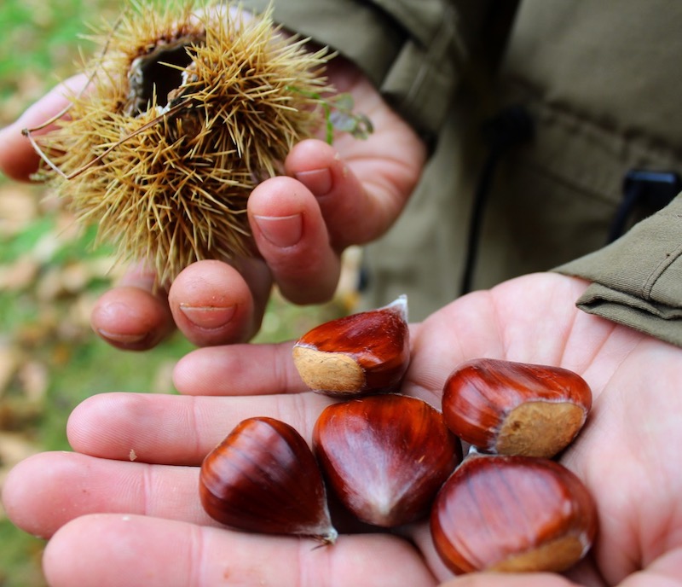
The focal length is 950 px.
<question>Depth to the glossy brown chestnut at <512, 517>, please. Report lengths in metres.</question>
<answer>around 0.178 metres</answer>
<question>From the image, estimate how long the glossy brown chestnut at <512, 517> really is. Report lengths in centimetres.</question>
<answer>around 3.1 centimetres</answer>
